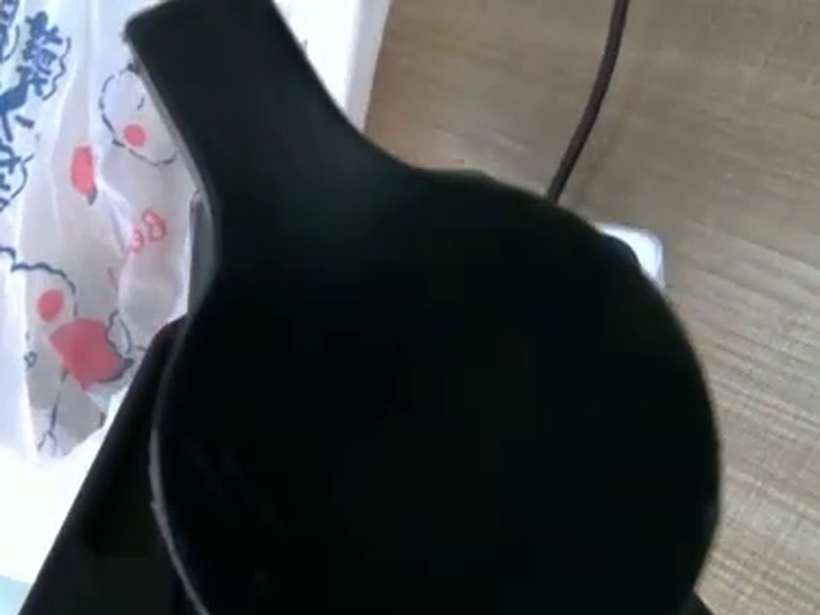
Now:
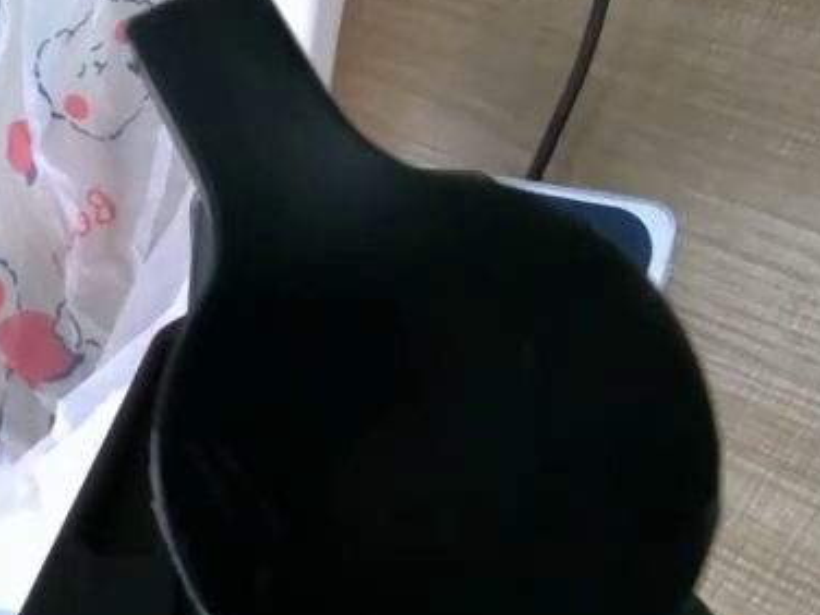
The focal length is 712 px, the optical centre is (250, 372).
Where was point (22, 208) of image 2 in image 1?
[83, 225]
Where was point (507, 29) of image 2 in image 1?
[527, 73]
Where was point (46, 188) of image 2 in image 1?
[105, 208]
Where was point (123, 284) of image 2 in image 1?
[171, 296]
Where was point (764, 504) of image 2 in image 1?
[752, 511]
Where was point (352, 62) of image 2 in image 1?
[386, 99]
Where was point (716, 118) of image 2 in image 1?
[717, 158]
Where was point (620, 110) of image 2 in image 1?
[629, 148]
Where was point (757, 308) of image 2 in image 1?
[751, 331]
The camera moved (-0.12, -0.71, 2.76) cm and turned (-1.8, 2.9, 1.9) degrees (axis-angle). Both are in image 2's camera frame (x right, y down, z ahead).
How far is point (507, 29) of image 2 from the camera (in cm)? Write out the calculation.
Same point in image 1: (527, 73)
Lens distortion: small
Without the rotation = (527, 73) rotated by (1.8, -2.9, -1.9) degrees = (479, 44)
Shift in x = 479 - 507 = -28 px
Pixels from centre = 479 - 250 = 229 px
Depth = (focal length * move right - pixels from centre * move ahead) / shift = (712 * (-0.12) - 229 * 2.76) / (-28) = (-85.44 - 632.04) / (-28) = -717.48 / (-28) = 25.6 cm
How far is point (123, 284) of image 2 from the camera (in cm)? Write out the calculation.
Same point in image 1: (171, 296)
Lens distortion: small
Without the rotation = (171, 296) rotated by (1.8, -2.9, -1.9) degrees = (131, 276)
Shift in x = 131 - 123 = 8 px, too small to triangulate
Depth by eye ≈ 32.0 cm
